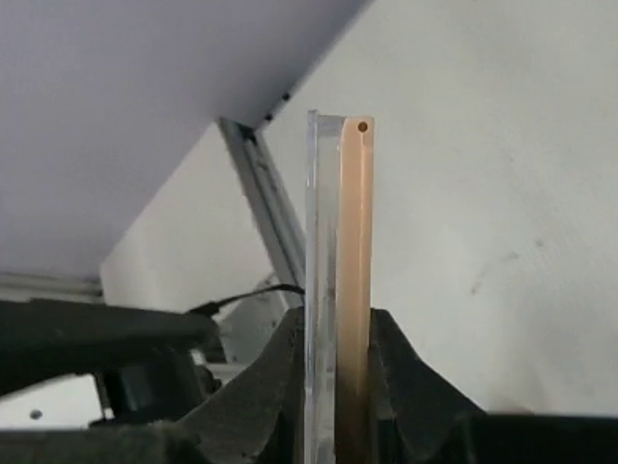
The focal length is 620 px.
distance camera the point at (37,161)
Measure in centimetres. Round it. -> Approx. 63 centimetres
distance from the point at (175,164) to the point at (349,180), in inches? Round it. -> Approx. 24 inches
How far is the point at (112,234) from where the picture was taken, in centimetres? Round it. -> Approx. 75 centimetres
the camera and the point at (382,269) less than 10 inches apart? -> No
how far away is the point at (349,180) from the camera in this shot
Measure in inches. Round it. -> Approx. 5 inches
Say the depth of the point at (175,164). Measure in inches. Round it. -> Approx. 27 inches
